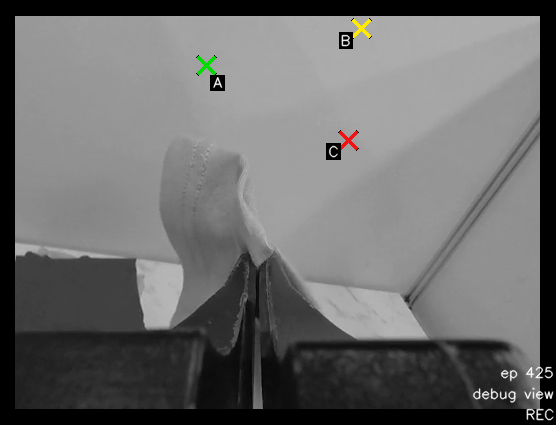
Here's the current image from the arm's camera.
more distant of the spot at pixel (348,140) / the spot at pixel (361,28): the spot at pixel (348,140)
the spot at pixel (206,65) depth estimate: 74 cm
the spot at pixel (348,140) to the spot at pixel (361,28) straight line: 24 cm
